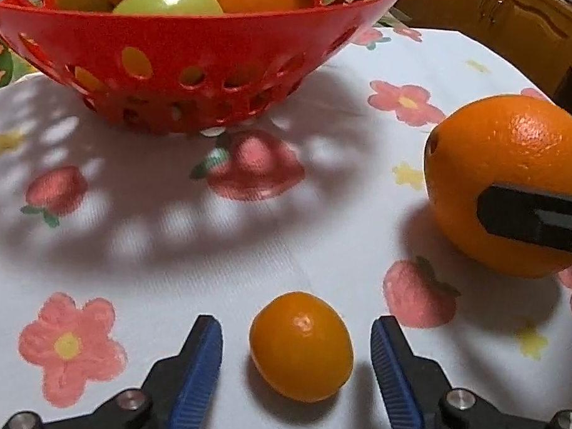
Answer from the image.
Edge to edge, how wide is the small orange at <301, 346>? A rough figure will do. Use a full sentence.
The width across the small orange at <301, 346> works out to 3 cm.
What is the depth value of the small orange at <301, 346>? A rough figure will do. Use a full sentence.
The estimated depth of the small orange at <301, 346> from the camera is 11 cm.
